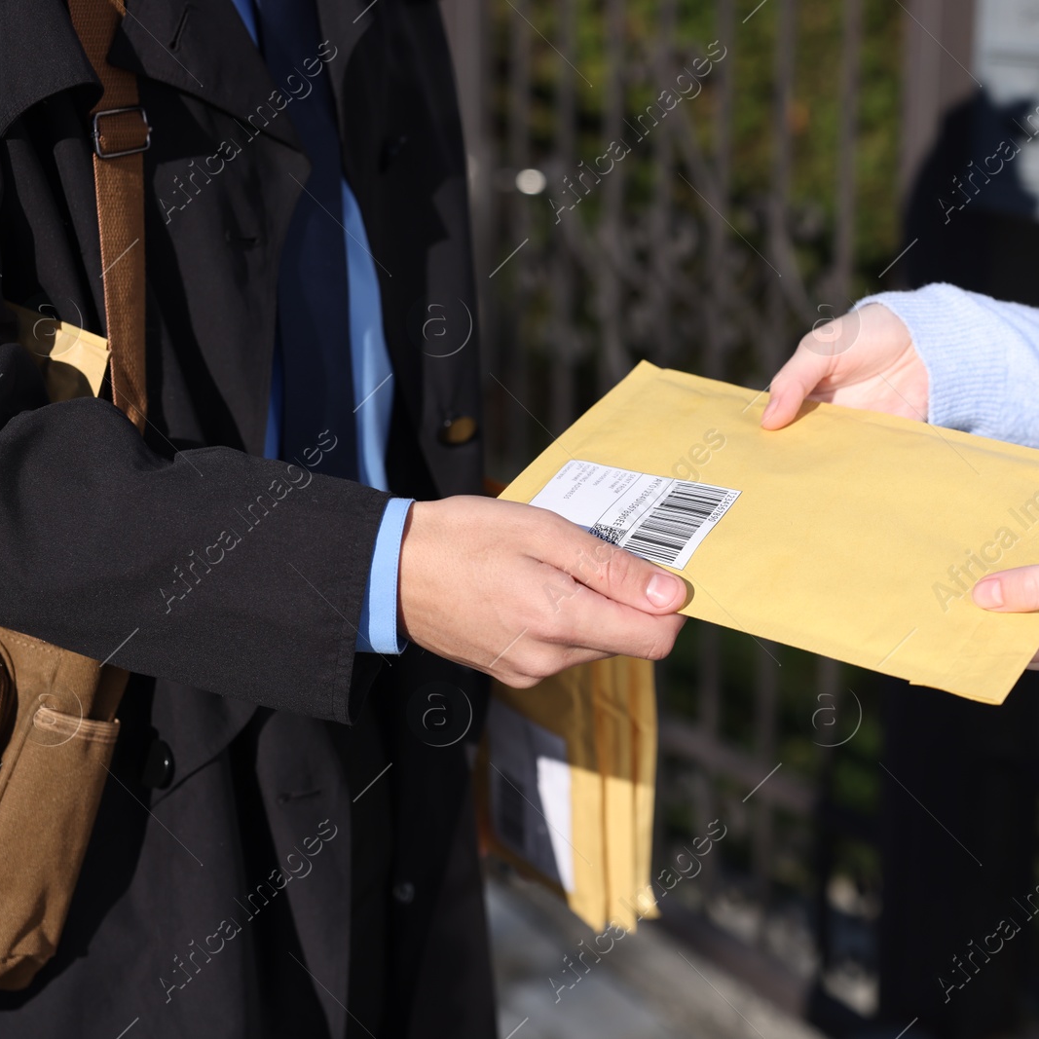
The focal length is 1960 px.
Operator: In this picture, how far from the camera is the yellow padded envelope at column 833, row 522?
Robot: The camera is 849 millimeters from the yellow padded envelope at column 833, row 522.
